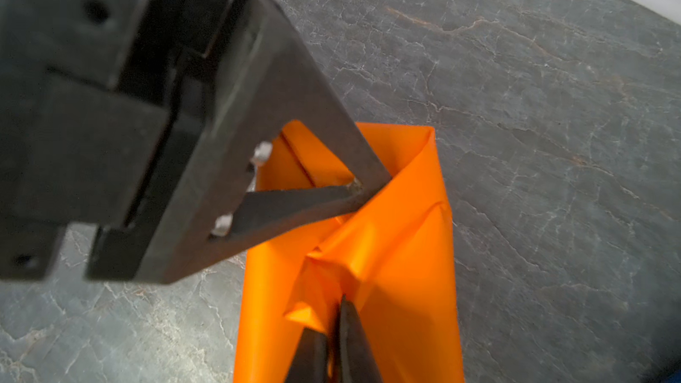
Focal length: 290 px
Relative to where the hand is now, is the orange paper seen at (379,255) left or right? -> right
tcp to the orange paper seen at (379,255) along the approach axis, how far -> around 1.3 cm
